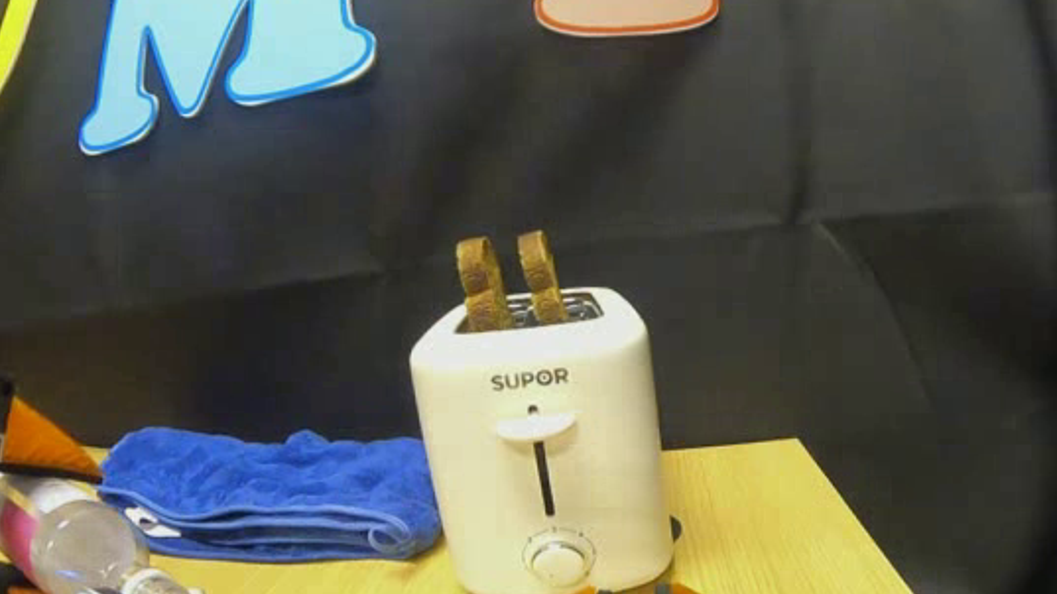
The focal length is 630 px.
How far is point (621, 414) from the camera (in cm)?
29.9
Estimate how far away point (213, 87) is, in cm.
45.1
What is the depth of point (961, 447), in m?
0.47
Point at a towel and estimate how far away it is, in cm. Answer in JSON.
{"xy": [294, 502], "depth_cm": 38.2}
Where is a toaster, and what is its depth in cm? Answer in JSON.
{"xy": [538, 388], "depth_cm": 28.8}
